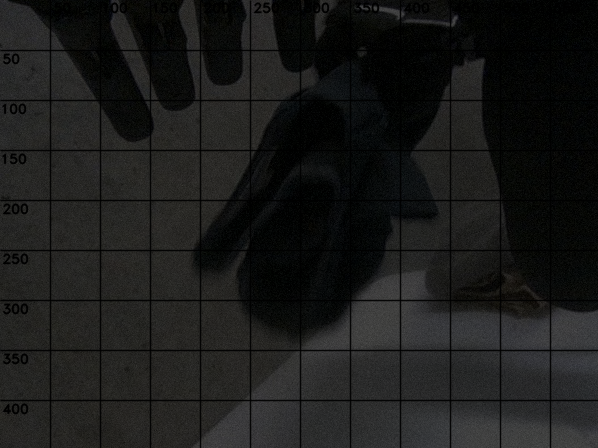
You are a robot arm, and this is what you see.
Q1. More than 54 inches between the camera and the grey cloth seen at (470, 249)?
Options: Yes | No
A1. No

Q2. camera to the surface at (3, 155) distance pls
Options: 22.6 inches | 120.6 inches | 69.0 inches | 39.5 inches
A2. 22.6 inches

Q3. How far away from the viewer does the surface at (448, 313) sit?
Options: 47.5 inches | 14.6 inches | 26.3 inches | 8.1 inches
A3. 26.3 inches

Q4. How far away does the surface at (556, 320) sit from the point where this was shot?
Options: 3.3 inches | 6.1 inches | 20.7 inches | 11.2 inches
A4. 20.7 inches

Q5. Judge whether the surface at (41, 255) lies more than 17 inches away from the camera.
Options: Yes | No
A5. Yes

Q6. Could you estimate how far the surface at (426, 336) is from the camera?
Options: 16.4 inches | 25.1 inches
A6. 25.1 inches

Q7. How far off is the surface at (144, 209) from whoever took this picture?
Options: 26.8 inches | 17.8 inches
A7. 26.8 inches

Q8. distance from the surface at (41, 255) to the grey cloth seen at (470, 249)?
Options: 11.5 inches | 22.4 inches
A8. 22.4 inches

